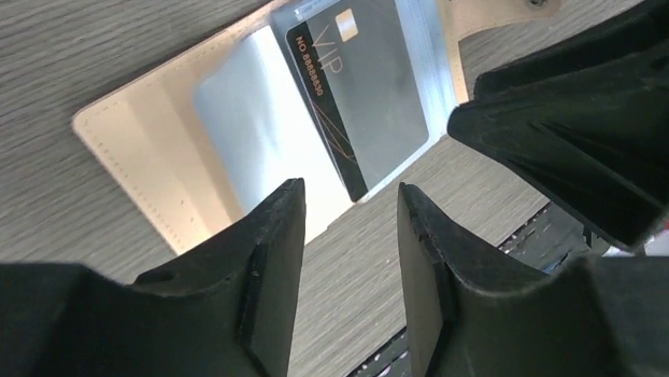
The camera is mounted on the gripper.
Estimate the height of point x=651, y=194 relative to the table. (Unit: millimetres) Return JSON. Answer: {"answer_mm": 114}
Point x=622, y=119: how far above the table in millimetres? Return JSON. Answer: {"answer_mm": 102}
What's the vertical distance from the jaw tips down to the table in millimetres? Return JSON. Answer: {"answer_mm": 57}
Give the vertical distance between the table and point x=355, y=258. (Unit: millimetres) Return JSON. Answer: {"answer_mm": 0}
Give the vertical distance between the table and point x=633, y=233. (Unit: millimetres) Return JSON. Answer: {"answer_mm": 112}
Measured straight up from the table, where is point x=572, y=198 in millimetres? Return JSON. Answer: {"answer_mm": 91}
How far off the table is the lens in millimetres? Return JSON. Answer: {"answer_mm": 168}
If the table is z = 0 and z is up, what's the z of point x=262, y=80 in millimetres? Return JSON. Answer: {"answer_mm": 0}
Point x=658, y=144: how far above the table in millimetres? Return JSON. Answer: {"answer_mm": 111}
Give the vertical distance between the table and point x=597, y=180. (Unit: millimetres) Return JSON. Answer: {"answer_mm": 96}
